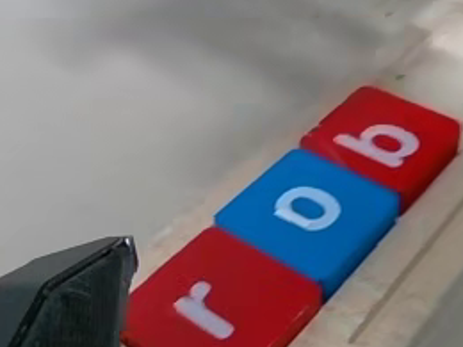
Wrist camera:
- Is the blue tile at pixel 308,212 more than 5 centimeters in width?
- no
